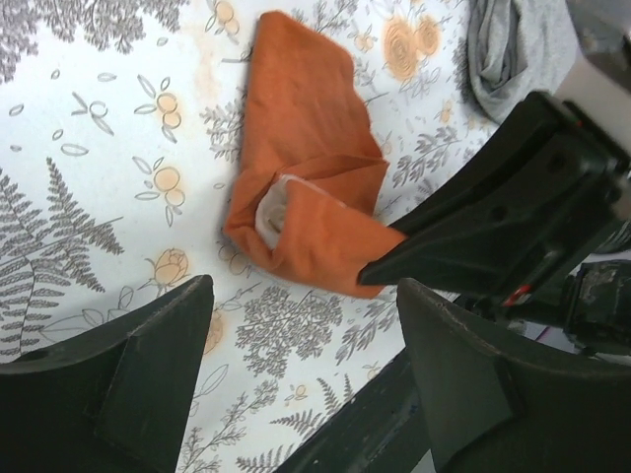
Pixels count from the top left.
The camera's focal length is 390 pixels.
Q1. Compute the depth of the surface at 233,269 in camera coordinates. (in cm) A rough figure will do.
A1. 22 cm

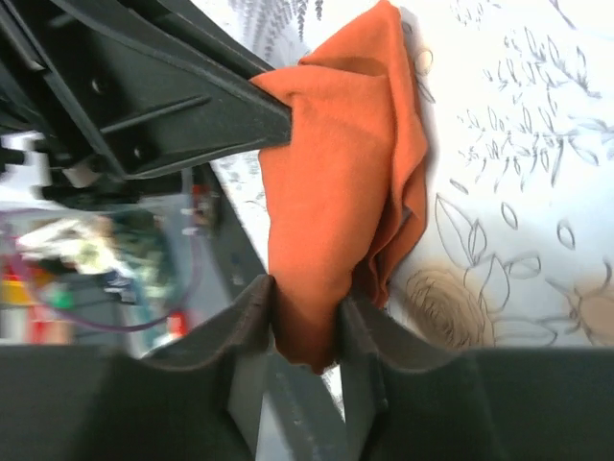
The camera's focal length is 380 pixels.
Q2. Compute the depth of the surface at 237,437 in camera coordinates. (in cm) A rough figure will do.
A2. 7 cm

